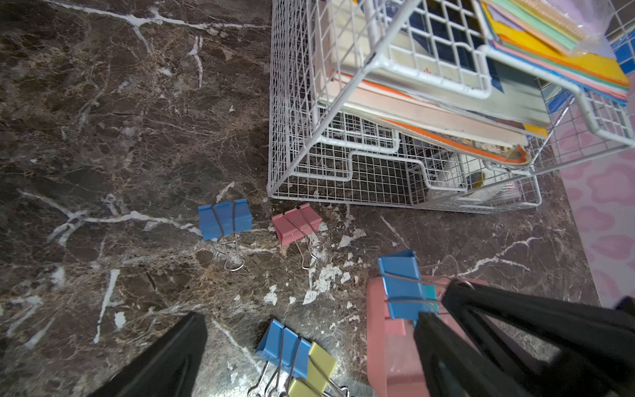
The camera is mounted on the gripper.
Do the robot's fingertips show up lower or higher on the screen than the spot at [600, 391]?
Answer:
higher
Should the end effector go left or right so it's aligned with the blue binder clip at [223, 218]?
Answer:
left
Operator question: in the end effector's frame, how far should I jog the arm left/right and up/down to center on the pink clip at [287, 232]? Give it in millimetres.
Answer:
left by 24 mm / down by 51 mm
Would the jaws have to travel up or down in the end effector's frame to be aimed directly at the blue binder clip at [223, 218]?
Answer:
down
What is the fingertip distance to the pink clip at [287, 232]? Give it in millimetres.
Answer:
~148 mm
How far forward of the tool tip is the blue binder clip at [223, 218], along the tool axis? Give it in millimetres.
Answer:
~128 mm
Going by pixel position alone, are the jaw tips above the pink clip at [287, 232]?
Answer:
no
